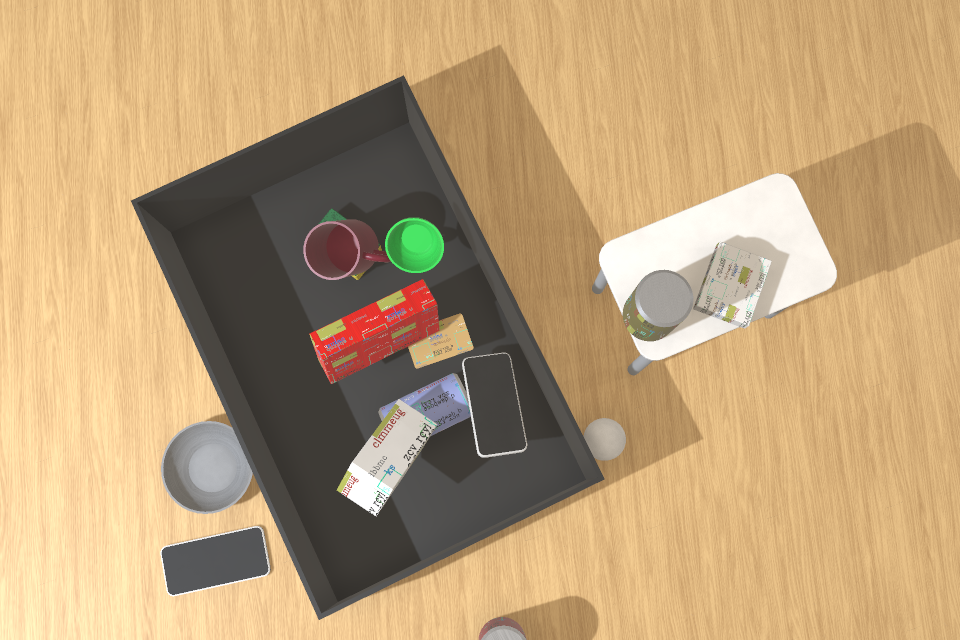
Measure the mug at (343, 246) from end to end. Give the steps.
True size ≈ 10.5 cm
Endpoints: (305, 260), (376, 236)
Apparent size = √((376 − 305)² + (260 − 236)²) = 75 px
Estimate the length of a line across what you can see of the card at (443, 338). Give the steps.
True size ≈ 8.4 cm
Endpoints: (410, 350), (467, 331)
Apparent size = √((467 − 410)² + (350 − 331)²) = 60 px
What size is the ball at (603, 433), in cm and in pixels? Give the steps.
True size ≈ 5.6 cm
Endpoints: (597, 420), (615, 457)
Apparent size = √((615 − 597)² + (457 − 420)²) = 41 px
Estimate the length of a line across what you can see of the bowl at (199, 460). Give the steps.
True size ≈ 12.8 cm
Endpoints: (185, 427), (222, 510)
Apparent size = √((222 − 185)² + (510 − 427)²) = 91 px
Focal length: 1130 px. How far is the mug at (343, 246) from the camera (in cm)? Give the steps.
Distance = focal length × true size ÷ apparent size = 1130 × 10.5 ÷ 75 = 158.2 cm
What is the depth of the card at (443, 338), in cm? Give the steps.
Distance = focal length × true size ÷ apparent size = 1130 × 8.4 ÷ 60 = 158.2 cm
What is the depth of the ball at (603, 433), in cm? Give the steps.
Distance = focal length × true size ÷ apparent size = 1130 × 5.6 ÷ 41 = 154.3 cm
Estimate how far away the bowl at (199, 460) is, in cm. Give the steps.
Distance = focal length × true size ÷ apparent size = 1130 × 12.8 ÷ 91 = 158.9 cm
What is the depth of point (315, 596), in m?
1.432
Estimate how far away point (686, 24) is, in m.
1.721
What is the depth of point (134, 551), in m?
1.596
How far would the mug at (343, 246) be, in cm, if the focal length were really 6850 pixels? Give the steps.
Distance = focal length × true size ÷ apparent size = 6850 × 10.5 ÷ 75 = 959.0 cm
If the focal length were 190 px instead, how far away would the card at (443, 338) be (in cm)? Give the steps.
Distance = focal length × true size ÷ apparent size = 190 × 8.4 ÷ 60 = 26.6 cm
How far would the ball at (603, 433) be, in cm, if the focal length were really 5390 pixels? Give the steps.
Distance = focal length × true size ÷ apparent size = 5390 × 5.6 ÷ 41 = 736.2 cm
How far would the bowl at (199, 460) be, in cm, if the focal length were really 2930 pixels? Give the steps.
Distance = focal length × true size ÷ apparent size = 2930 × 12.8 ÷ 91 = 412.1 cm
